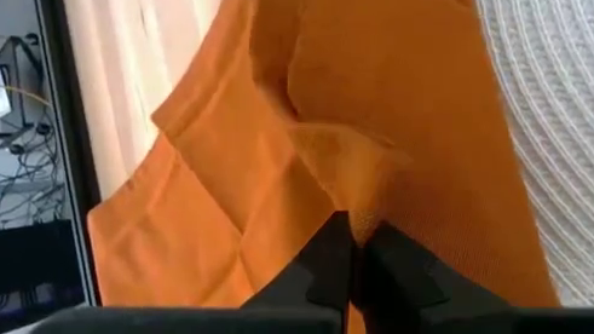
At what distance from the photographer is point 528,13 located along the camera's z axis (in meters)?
0.129

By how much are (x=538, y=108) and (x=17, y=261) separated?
241.3 cm

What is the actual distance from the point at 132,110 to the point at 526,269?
0.955 ft

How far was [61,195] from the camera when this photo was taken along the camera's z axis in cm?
233.4

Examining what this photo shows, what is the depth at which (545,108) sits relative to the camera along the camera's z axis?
128 millimetres

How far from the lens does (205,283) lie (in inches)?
9.82

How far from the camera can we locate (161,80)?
0.939 ft

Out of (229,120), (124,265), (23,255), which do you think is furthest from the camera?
(23,255)

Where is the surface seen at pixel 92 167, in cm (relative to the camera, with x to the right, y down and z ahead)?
(-18.5, 0.0, 36.5)

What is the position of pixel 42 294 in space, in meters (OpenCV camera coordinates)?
(-1.286, 0.647, 2.061)

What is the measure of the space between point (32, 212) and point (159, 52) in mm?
2505

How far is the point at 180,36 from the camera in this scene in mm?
267

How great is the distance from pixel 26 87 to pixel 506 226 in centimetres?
275.5

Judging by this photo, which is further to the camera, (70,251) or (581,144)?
(70,251)

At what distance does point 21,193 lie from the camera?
228.3 centimetres

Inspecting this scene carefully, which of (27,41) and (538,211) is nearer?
(538,211)

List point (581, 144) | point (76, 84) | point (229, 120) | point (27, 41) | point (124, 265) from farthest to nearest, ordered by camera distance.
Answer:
point (27, 41)
point (76, 84)
point (124, 265)
point (229, 120)
point (581, 144)

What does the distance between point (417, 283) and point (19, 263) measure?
242.3 cm

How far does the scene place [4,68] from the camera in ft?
7.745

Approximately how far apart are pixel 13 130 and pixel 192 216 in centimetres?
268.0

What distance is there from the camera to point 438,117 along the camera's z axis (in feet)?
0.448

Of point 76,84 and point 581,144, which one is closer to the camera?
point 581,144

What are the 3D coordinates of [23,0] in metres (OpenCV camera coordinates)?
(-1.622, -0.990, 2.388)
